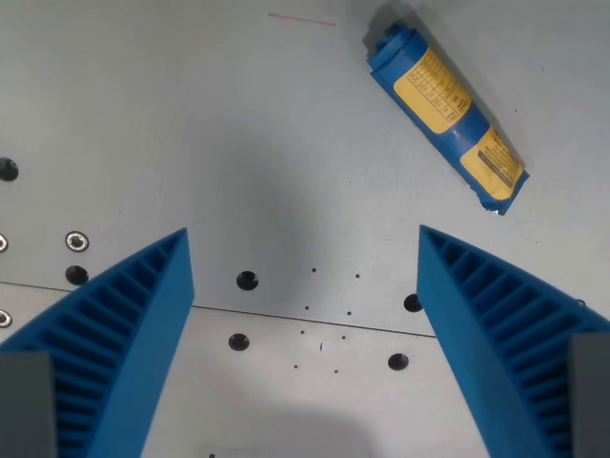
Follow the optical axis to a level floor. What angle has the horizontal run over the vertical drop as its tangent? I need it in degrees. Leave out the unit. 24
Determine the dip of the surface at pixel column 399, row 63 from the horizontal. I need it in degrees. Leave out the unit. 17
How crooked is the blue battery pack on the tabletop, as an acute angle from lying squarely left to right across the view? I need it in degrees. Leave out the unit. 47
